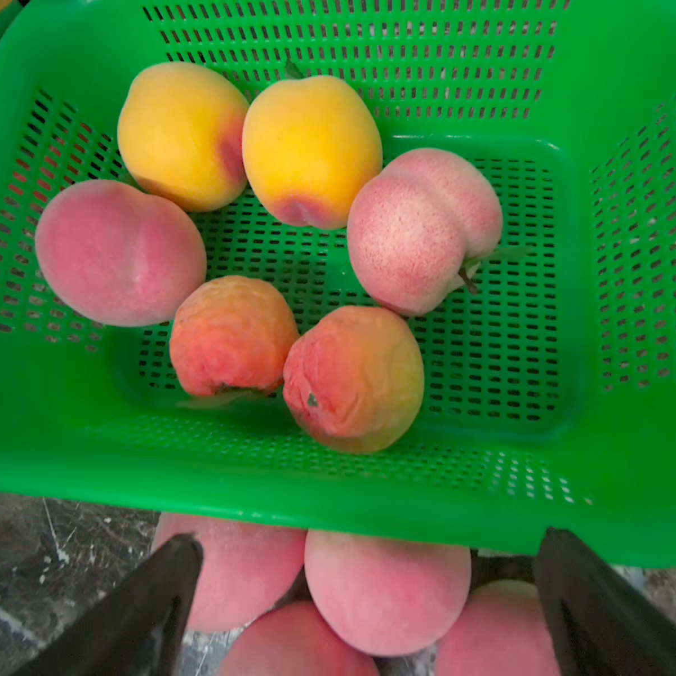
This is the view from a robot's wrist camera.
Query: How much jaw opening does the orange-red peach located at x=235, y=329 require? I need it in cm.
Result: 6.4 centimetres.
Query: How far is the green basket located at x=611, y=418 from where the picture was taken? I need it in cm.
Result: 20.2 centimetres.
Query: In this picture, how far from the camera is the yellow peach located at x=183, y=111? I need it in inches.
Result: 8.4 inches.
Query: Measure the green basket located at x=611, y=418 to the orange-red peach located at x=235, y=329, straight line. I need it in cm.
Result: 20.1 centimetres.
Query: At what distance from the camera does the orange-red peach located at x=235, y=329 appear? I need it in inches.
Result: 7.4 inches.
